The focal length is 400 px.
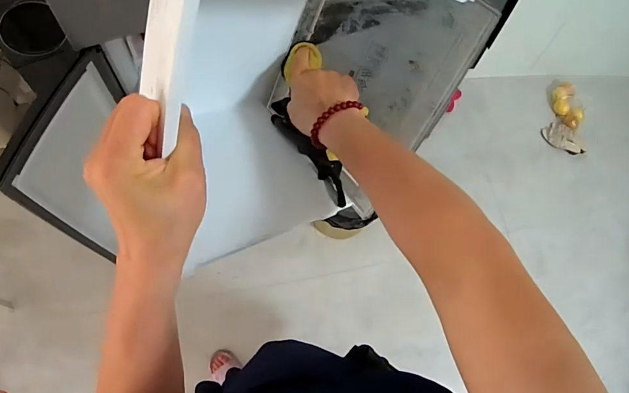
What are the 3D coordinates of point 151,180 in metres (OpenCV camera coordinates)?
(-0.095, -0.010, 0.218)

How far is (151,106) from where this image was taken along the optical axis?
0.21m

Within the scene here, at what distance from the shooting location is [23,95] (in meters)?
1.35

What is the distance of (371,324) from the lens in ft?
4.44

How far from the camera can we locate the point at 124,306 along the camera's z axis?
248 mm

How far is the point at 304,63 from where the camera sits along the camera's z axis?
19.83 inches

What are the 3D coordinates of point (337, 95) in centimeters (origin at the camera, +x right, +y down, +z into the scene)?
(2.7, -11.6, 44.5)

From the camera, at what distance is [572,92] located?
1772 millimetres

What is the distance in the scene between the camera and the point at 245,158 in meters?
0.49

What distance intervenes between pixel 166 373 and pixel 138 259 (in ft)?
0.33

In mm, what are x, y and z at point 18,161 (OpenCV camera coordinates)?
(-594, -78, 639)

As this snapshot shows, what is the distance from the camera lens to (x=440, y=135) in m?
1.72

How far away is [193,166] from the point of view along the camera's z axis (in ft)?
0.77
